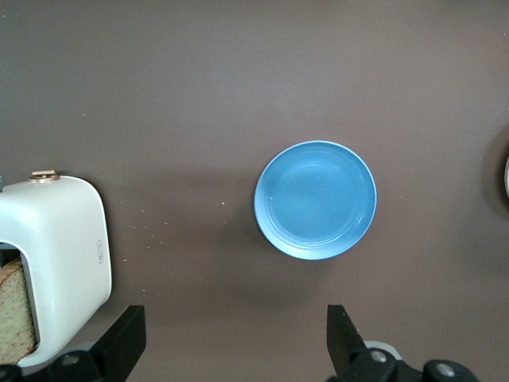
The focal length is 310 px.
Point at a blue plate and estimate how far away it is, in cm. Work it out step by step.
Position in the image: (315, 194)
Edge pixels: (254, 200), (375, 200)
Size in pixels = 375 − 254 = 121 px
Actual size ≈ 19.7 cm
Distance = focal length × actual size / size in pixels = 310 × 19.7 / 121 = 50.5 cm
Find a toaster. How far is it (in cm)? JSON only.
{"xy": [52, 214], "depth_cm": 37.9}
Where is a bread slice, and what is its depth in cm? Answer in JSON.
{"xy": [17, 324], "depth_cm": 36.6}
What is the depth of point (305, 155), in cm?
49.7
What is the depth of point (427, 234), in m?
0.545
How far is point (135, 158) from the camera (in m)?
0.498
